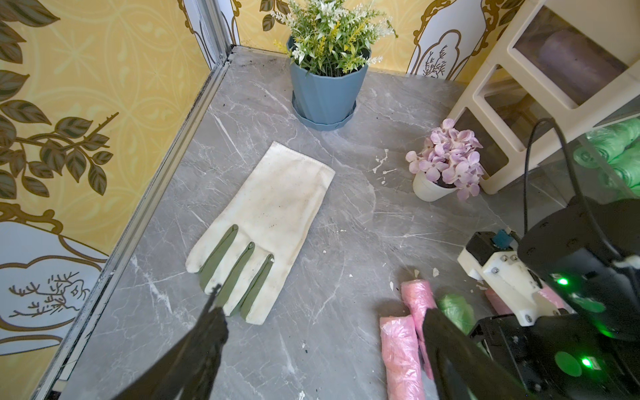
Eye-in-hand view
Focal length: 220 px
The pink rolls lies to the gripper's right.
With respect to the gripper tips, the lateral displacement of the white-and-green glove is 0.091 m to the left.
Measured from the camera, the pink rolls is 0.263 m away.
